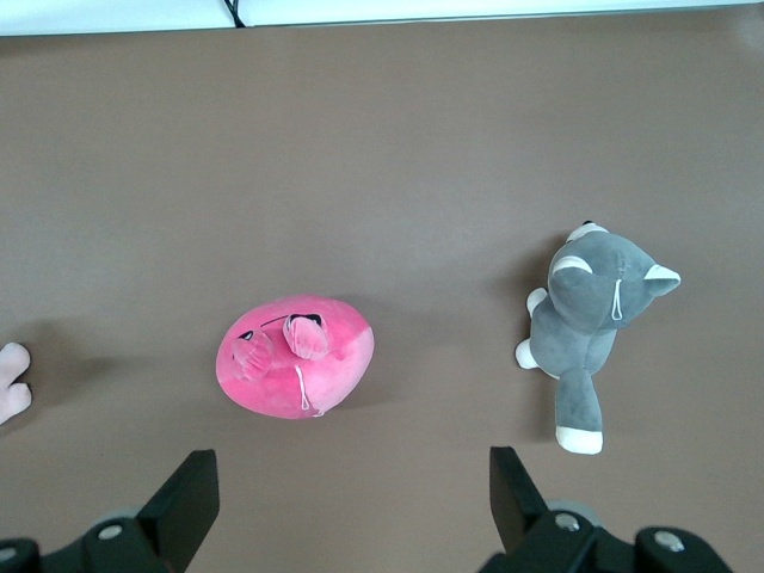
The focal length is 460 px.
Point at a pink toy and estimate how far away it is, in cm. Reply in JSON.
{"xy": [295, 355], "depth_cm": 48.1}
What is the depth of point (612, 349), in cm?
65.0
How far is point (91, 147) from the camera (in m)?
0.63
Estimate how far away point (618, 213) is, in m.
0.65
